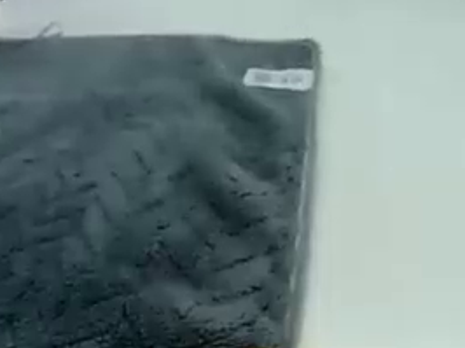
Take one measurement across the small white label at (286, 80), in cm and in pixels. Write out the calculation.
Physical span: about 5.5 cm
Endpoints: (242, 80), (313, 80)
Span in pixels = 313 - 242 = 71 px
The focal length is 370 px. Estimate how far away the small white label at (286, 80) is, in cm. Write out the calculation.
Depth = focal length * physical span / span in pixels = 370 * 5.5 / 71 = 28.7 cm
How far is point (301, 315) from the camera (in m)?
0.13
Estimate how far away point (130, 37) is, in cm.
36.3
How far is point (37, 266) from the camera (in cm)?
13.7
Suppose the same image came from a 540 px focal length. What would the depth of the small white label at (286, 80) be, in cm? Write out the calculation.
Depth = focal length * physical span / span in pixels = 540 * 5.5 / 71 = 41.8 cm
